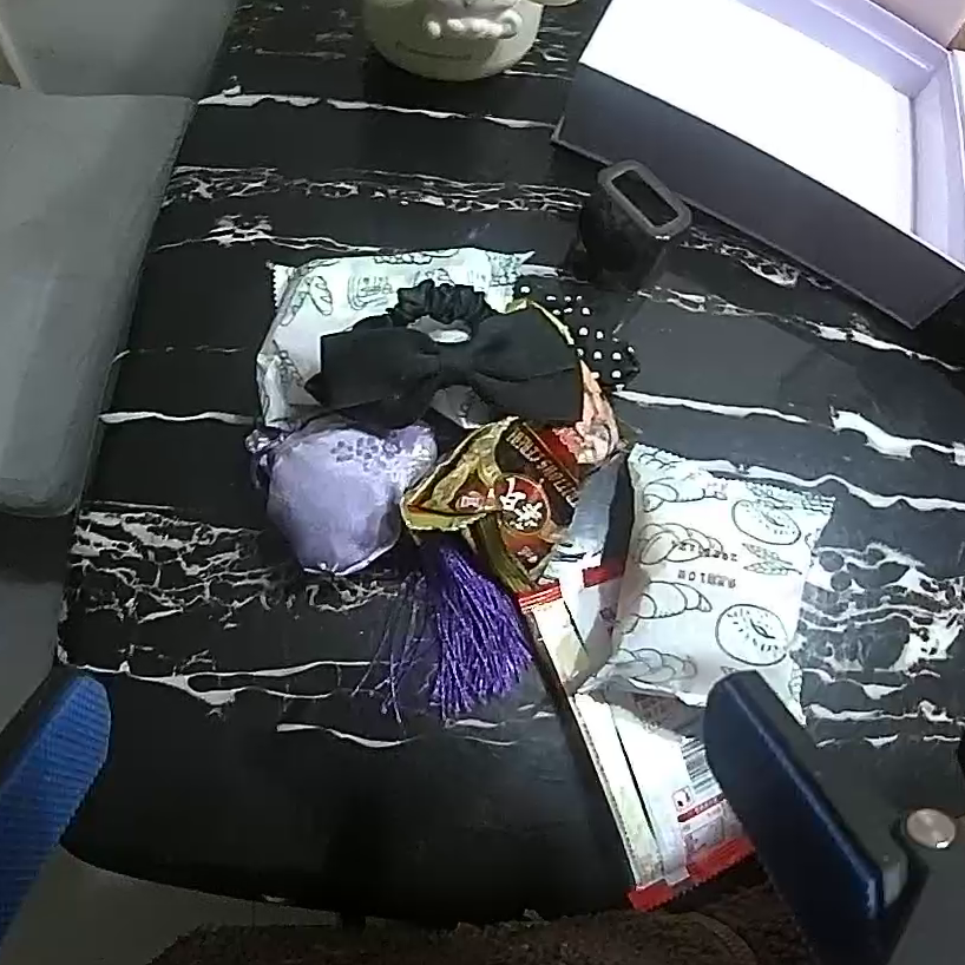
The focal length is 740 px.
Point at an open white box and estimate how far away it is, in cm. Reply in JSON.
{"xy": [770, 80], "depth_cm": 42.9}
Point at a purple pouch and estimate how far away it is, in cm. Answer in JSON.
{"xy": [339, 494], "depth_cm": 27.6}
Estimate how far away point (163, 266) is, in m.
0.37
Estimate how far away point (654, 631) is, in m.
0.27
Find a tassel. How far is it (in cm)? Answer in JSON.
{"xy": [466, 636], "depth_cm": 31.0}
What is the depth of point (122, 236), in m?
0.74
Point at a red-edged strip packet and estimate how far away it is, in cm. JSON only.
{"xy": [652, 790], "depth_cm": 28.7}
